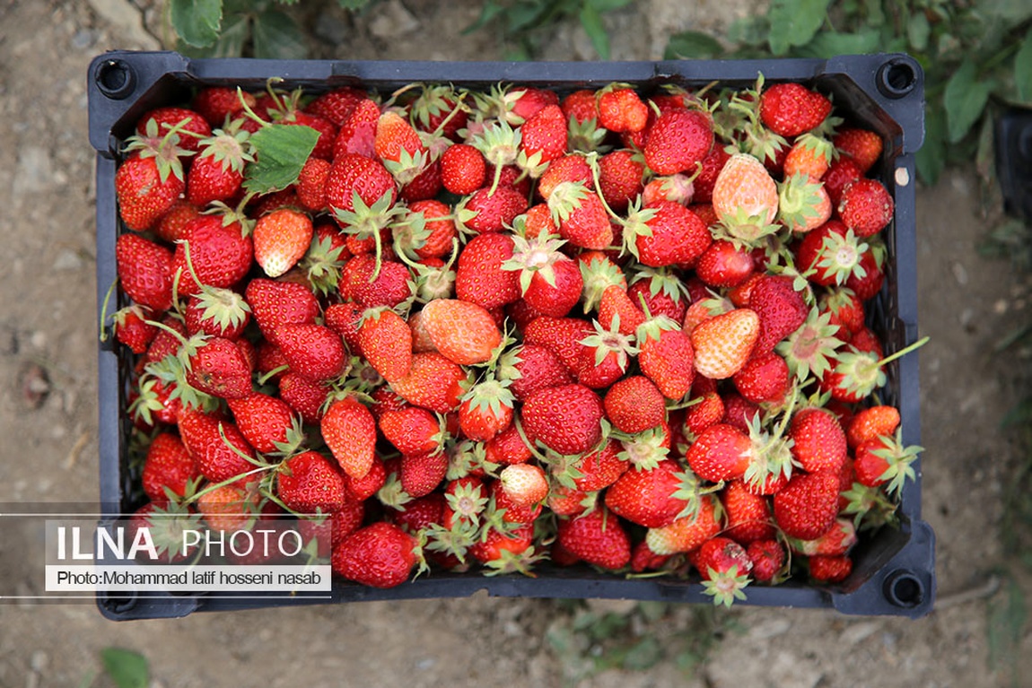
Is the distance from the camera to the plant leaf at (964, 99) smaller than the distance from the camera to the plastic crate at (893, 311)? No.
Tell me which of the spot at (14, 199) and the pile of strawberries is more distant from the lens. The spot at (14, 199).
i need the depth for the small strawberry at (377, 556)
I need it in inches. 26.9 in.
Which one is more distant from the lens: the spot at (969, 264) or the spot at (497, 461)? The spot at (969, 264).
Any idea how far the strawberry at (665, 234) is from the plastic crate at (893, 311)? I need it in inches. 6.4 in.
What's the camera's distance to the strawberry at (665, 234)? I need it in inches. 26.0 in.
